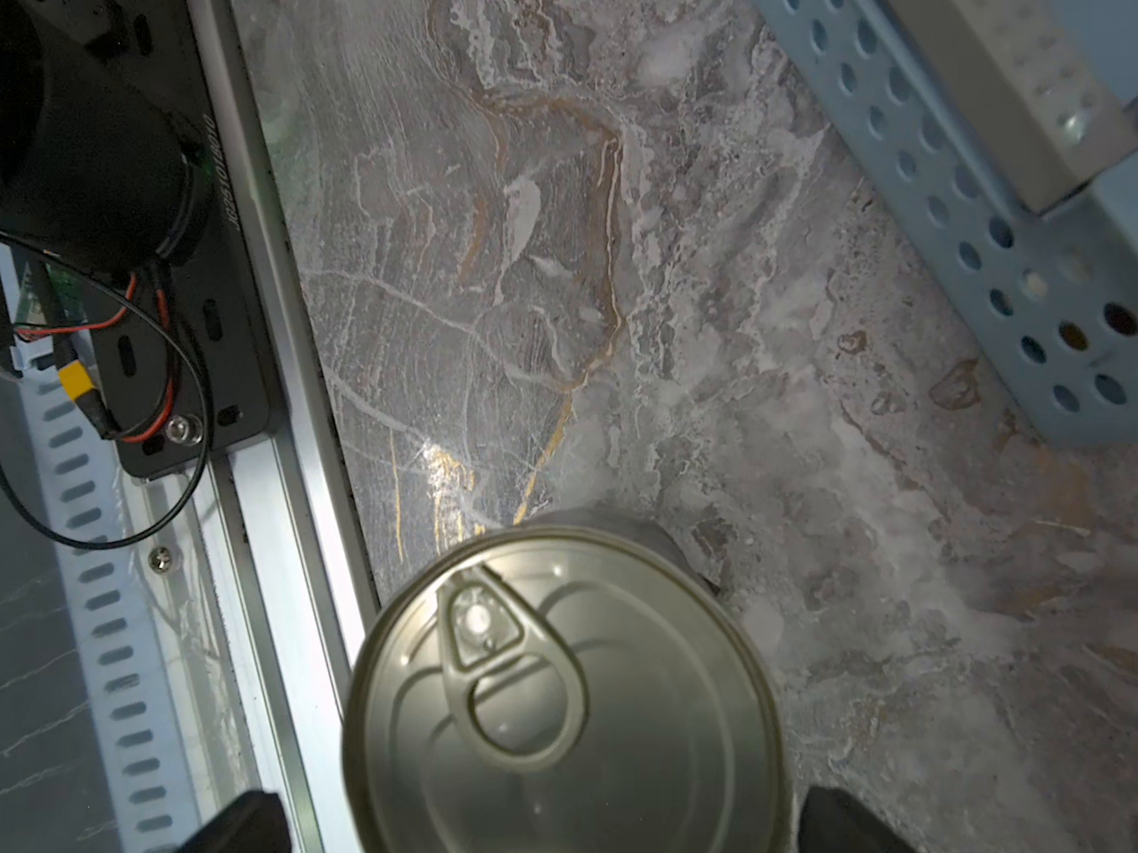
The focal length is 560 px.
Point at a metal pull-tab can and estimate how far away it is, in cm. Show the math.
Pixel: (565, 760)
Edge pixels: (353, 819), (776, 715)
Apparent span = sqrt((776 - 353)**2 + (819 - 715)**2) = 436 px
Real span ~ 7.3 cm
Distance = focal length * real span / apparent span = 560 * 7.3 / 436 = 9.4 cm
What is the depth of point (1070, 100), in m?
0.099
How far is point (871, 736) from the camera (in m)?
0.181
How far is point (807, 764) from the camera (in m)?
0.184
